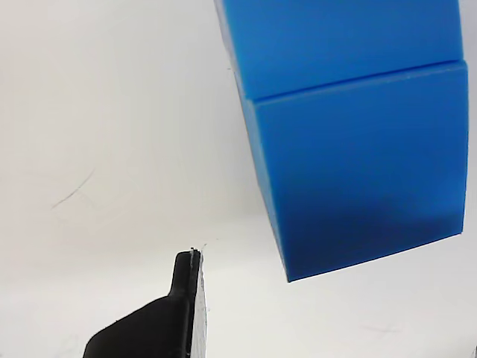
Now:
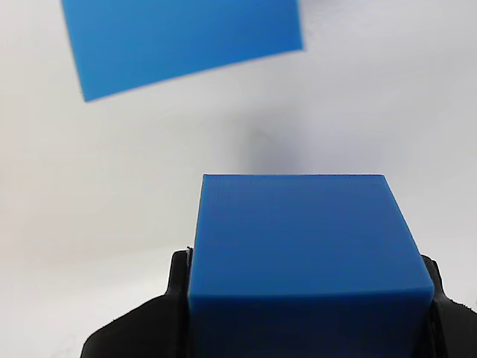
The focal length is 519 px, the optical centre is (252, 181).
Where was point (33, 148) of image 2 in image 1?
[124, 139]
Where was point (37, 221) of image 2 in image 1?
[121, 214]
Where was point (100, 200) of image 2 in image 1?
[193, 194]
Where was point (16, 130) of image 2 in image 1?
[105, 120]
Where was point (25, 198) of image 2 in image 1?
[110, 190]
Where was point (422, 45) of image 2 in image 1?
out of view
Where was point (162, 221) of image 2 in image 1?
[256, 217]
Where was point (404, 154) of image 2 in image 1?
out of view
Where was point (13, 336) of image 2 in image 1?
[78, 330]
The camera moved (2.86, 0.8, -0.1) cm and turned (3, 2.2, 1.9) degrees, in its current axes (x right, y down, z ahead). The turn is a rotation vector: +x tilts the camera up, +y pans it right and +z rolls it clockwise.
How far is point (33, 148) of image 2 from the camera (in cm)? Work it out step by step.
In image 1: (124, 139)
Lens distortion: too large to triangulate
Estimated depth ≈ 16.8 cm
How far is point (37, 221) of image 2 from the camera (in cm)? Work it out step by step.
In image 1: (121, 214)
Lens distortion: too large to triangulate
Estimated depth ≈ 18.2 cm
